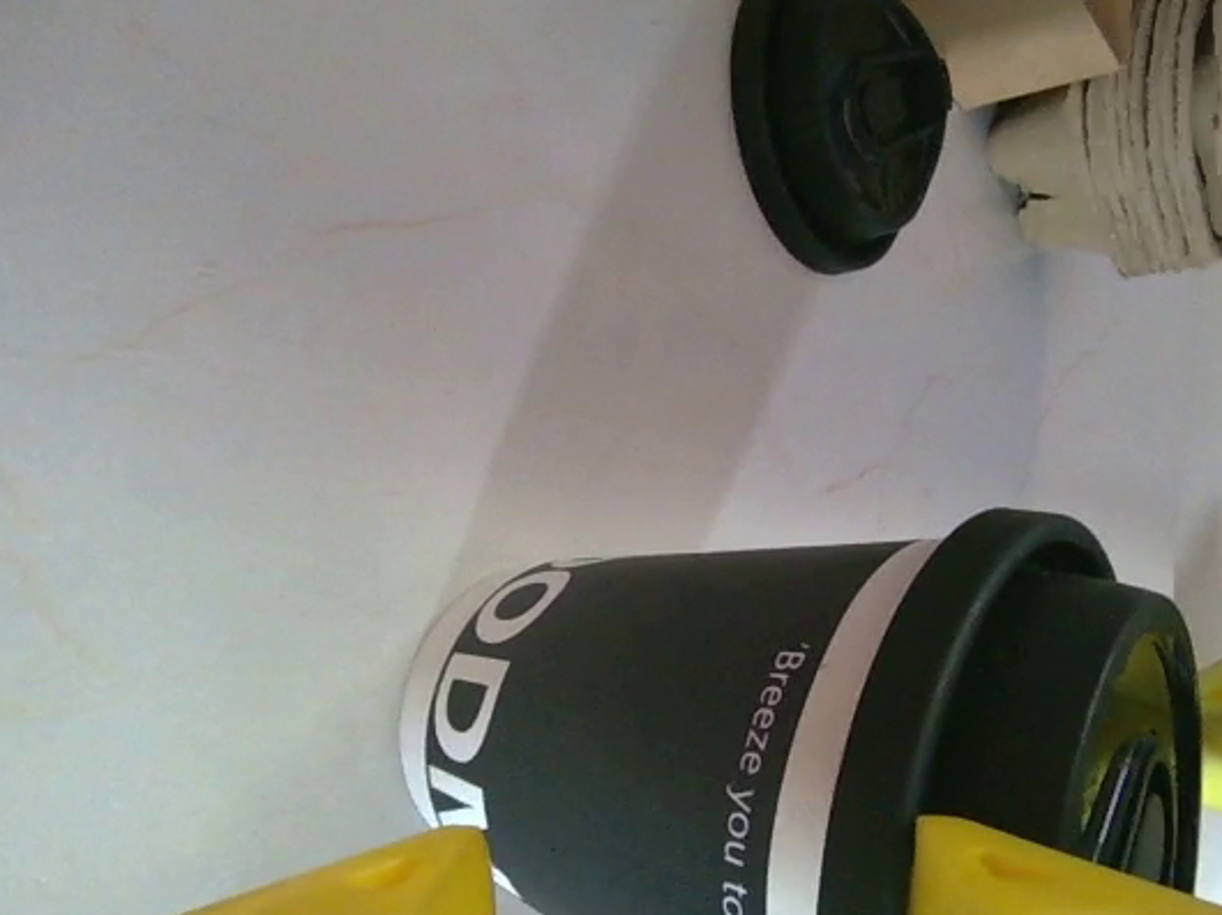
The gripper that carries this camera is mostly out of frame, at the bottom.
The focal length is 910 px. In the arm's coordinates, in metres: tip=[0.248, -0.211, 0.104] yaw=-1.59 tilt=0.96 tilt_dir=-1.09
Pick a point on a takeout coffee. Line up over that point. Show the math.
Takeout coffee: pixel (699, 789)
Spot straight below the gripper: (266, 734)
Gap right in the image: about 0.014 m
Gap up in the image: about 0.002 m
Image right, in the arm's axes = (cos(yaw), sin(yaw)) = (cos(-1.59), sin(-1.59)) = (-0.019, -1.000)
Image up, in the arm's axes = (-sin(yaw), cos(yaw)) = (1.000, -0.019)
Move = gap right * image right + gap up * image up = 0.014 * (-0.019, -1.000) + 0.002 * (1.000, -0.019) = (0.002, -0.014) m
Goal = tip + move = (0.248, -0.211) + (0.002, -0.014) = (0.250, -0.225) m
Length of the move = sqrt(0.002^2 + (-0.014)^2) = 0.014 m
Lined up before moving (within 0.02 m)? 0.014 < 0.02, so yes
